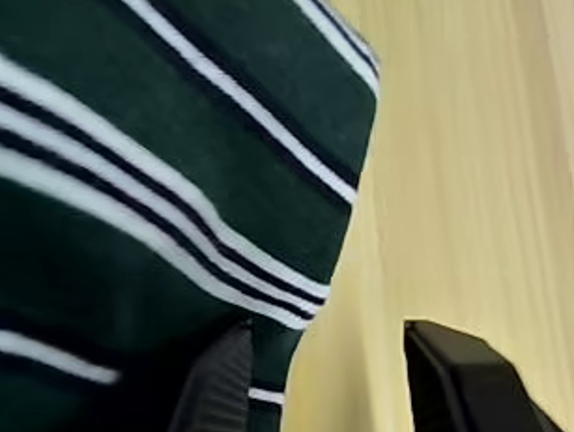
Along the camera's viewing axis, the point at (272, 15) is 11.8 centimetres out.
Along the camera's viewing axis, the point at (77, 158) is 8.7 centimetres out.
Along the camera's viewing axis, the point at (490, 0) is 22.5 centimetres out.
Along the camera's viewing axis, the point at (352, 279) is 13.3 centimetres out.
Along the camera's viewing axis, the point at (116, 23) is 9.9 centimetres out.
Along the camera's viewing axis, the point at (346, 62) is 13.4 centimetres out.
